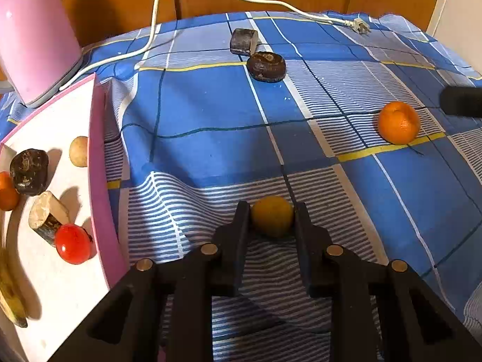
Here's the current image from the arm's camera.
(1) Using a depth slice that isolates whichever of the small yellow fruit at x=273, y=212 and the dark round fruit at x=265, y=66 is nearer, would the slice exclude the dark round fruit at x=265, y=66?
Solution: yes
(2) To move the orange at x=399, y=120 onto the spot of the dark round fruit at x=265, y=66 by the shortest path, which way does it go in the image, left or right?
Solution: left
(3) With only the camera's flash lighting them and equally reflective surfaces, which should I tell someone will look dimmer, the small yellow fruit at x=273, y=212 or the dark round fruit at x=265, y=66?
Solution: the dark round fruit
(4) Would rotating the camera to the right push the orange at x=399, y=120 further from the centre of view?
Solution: no
